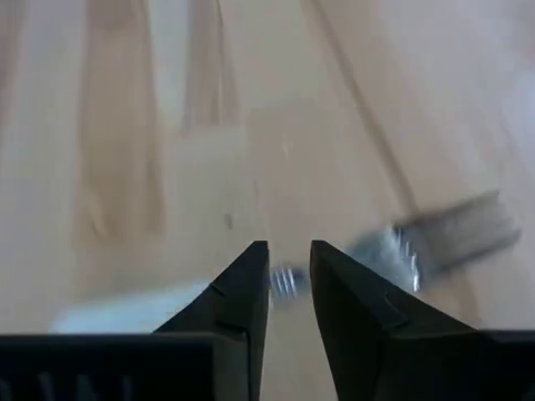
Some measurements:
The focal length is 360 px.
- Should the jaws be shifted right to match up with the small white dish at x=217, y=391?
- small white dish not visible
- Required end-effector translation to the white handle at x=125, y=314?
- 64 mm left, then 36 mm down, then 19 mm forward
